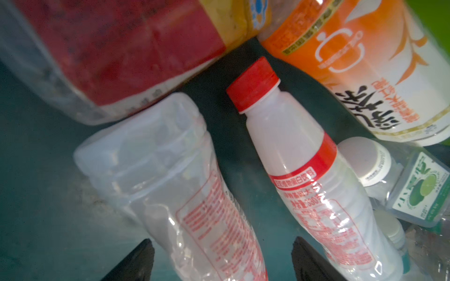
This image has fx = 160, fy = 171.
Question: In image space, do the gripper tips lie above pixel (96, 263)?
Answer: Yes.

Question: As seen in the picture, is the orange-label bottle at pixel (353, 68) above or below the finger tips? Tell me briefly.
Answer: The orange-label bottle at pixel (353, 68) appears above the finger tips in the picture.

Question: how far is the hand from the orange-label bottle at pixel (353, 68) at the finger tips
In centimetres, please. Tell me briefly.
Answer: 11.8 cm away.

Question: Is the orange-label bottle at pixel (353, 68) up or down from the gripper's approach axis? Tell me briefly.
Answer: Move up.

